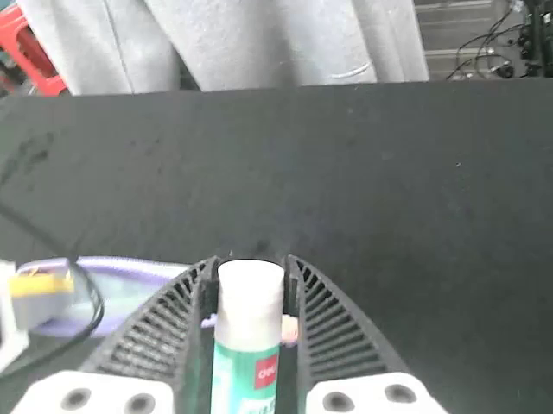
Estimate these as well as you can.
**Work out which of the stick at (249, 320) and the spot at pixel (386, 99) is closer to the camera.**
The stick at (249, 320) is nearer.

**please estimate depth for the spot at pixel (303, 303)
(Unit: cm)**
Roughly 10.9 cm from the viewpoint.

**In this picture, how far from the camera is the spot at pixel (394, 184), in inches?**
Around 15.2 in.

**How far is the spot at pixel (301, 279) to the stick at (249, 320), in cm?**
I'd say 2.1 cm.

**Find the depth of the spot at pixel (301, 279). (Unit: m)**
It's roughly 0.120 m from the lens.

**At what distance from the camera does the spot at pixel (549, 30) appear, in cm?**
93.1 cm.

